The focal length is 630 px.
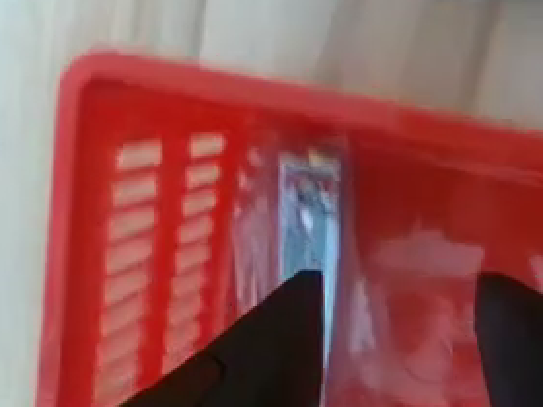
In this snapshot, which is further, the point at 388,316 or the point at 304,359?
the point at 388,316

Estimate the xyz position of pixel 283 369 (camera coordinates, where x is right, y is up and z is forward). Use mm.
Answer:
(2, -19, 74)

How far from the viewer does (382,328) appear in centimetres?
15.8

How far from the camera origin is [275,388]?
69mm

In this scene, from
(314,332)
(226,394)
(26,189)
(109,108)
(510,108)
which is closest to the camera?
(226,394)

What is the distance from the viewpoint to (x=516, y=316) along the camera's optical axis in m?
0.083

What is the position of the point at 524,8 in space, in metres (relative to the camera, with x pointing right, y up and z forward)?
(0.058, 0.045, 0.138)

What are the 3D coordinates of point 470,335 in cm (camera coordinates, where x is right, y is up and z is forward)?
(5.0, -3.3, 15.4)

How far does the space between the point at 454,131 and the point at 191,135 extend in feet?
0.210

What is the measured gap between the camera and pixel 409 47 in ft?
0.484

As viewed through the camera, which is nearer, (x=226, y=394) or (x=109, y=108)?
(x=226, y=394)

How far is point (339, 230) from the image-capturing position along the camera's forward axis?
15.3cm

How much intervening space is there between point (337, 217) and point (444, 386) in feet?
0.172

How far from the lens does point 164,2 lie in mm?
163

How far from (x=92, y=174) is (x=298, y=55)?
0.061m

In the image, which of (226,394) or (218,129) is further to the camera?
(218,129)

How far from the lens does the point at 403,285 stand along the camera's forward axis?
0.155 m

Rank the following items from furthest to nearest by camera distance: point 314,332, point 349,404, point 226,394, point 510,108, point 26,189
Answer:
point 26,189 > point 349,404 > point 510,108 > point 314,332 > point 226,394

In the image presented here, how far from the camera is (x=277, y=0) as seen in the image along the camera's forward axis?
15.5 centimetres

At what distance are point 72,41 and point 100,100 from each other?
2.55 inches

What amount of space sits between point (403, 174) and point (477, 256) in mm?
27

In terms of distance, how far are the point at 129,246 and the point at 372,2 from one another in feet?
0.259

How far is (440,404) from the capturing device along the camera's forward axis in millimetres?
159
